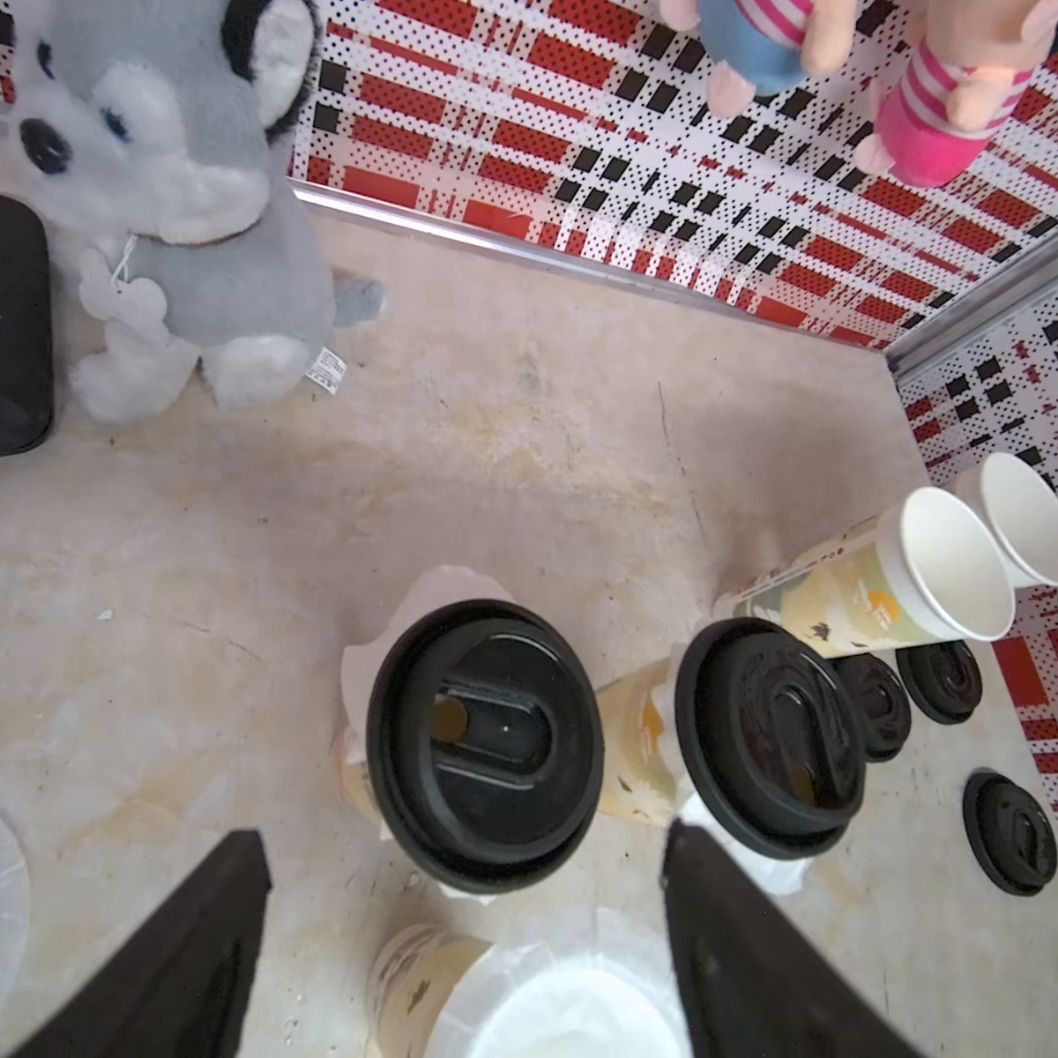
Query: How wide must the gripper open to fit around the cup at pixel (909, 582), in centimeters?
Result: 7 centimeters.
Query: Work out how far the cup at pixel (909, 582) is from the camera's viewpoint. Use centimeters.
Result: 33 centimeters.
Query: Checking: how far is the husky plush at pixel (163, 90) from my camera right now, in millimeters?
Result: 229 millimeters.
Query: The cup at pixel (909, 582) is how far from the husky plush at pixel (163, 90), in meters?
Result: 0.42 meters.
